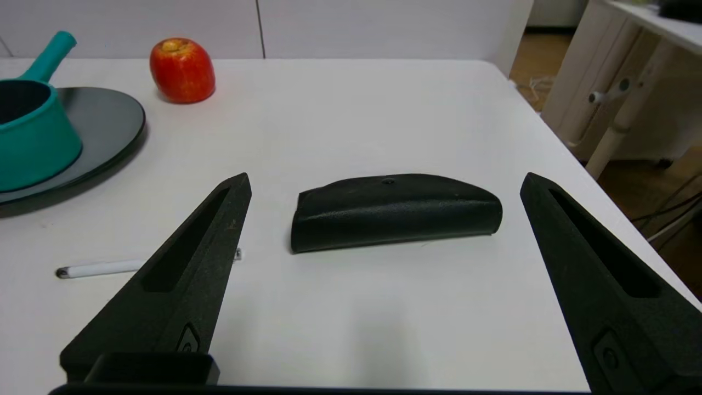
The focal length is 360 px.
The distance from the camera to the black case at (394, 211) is 288 mm.
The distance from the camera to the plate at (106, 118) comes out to 420 mm.
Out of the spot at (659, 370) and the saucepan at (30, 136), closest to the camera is the spot at (659, 370).
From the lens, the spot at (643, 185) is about 1626 mm away.
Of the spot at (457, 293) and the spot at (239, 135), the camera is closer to the spot at (457, 293).
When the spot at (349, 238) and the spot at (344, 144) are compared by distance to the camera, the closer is the spot at (349, 238).
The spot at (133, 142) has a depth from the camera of 376 mm.
